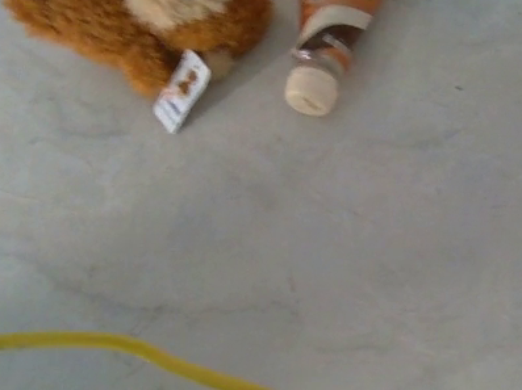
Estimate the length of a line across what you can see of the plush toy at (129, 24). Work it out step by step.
Physical size ≈ 17.4 cm
Edge pixels: (24, 24), (267, 24)
Apparent size = 267 - 24 = 243 px
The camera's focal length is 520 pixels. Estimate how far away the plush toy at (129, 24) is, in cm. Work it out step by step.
Distance = focal length · physical size / apparent size = 520 · 17.4 / 243 = 37.2 cm
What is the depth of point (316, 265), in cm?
31.1
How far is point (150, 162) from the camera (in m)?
0.37
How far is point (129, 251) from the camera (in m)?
0.35
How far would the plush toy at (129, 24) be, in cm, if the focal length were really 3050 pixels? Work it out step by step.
Distance = focal length · physical size / apparent size = 3050 · 17.4 / 243 = 218.4 cm
